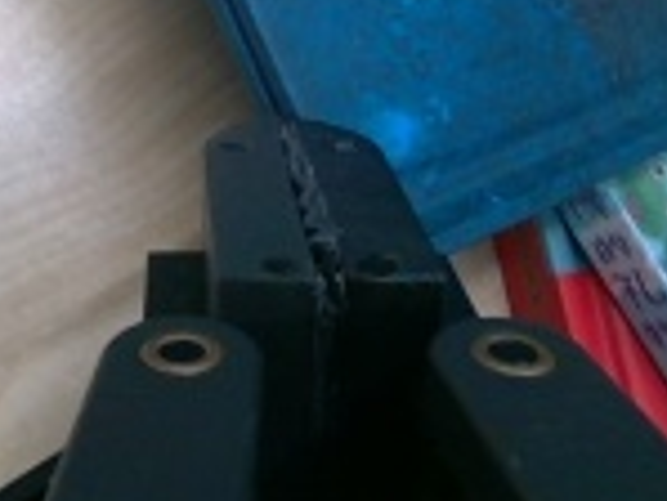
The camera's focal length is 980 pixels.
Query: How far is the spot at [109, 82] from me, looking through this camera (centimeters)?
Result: Approximately 12.4 centimeters.
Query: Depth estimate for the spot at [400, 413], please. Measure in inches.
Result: I'd estimate 3.3 inches.
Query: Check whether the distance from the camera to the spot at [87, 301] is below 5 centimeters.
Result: no
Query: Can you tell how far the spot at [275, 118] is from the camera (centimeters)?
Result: Looks like 10.5 centimeters.
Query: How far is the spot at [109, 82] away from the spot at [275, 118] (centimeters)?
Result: Around 3.1 centimeters.
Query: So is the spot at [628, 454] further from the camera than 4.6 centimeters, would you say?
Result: yes
